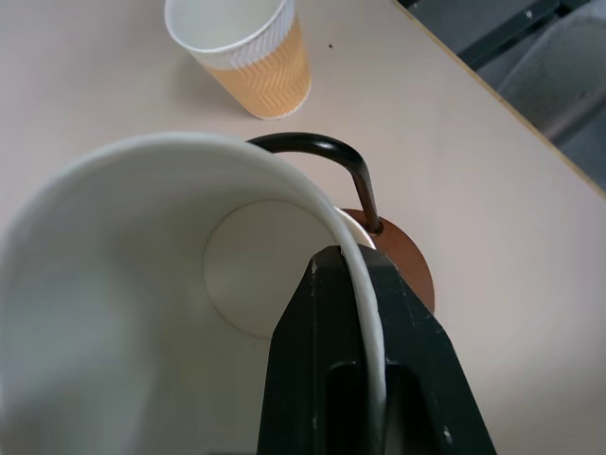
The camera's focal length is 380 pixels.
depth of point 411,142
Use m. Looking through the camera, point 411,142 is about 0.248 m away.
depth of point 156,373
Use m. Looking through the camera, point 156,373 is about 0.113 m away.
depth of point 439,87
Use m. Looking through the camera, point 439,87 is about 0.255 m away.
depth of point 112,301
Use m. Looking through the camera, point 112,301 is about 0.103 m away.
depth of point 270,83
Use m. Looking through the camera, point 270,83 is about 0.231 m away.
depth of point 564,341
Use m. Looking through the camera, point 564,341 is about 0.201 m away.
